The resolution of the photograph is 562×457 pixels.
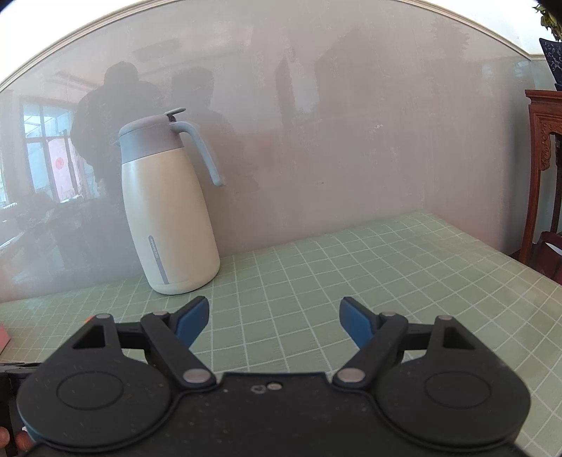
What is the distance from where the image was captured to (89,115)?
0.37 metres

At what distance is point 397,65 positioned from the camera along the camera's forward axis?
1.426 ft

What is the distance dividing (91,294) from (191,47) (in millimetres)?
505

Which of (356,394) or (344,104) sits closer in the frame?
(356,394)

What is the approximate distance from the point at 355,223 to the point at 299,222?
4.81 inches

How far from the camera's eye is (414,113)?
47.5 centimetres

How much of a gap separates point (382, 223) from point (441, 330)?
0.47 m

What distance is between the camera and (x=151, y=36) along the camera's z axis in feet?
1.13

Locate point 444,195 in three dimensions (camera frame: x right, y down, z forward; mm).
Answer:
(423, -106, 550)

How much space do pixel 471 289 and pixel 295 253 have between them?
28.7cm

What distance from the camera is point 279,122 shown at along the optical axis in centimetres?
44.5

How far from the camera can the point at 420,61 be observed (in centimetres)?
43.6

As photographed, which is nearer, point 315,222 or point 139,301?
point 139,301

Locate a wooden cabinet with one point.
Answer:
[543,166]

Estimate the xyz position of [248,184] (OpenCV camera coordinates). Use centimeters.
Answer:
(-4.9, -9.8, 47.1)

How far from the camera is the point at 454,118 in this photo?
19.36 inches

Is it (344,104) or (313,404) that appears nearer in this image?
(313,404)

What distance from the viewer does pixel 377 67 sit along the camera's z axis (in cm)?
43.2
